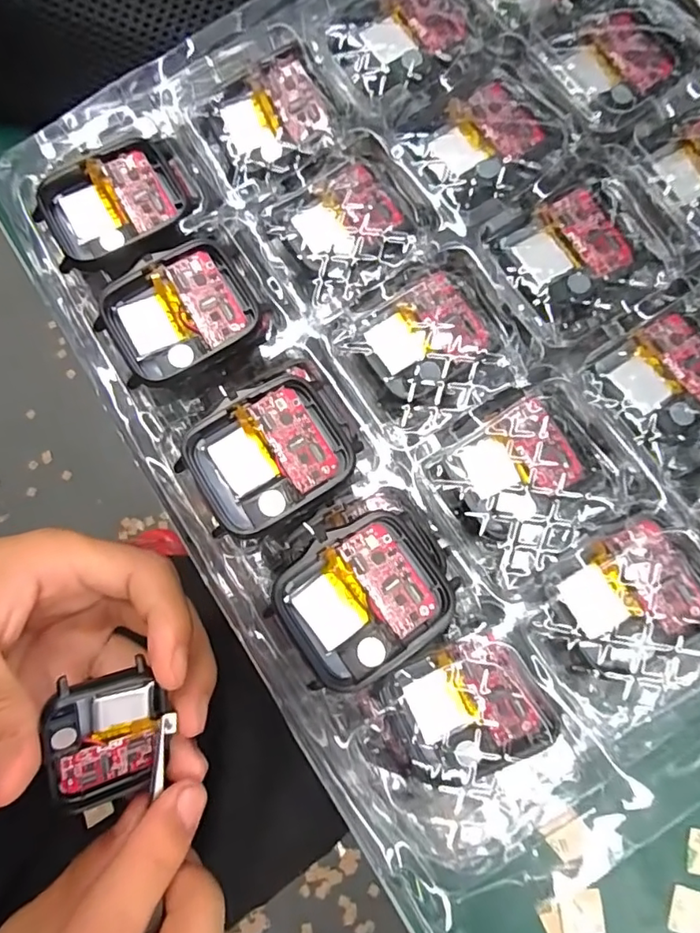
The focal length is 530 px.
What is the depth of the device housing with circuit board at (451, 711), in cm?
15.2
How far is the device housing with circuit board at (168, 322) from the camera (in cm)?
16.5
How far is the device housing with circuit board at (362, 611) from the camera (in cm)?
14.7
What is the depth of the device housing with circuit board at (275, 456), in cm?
15.3
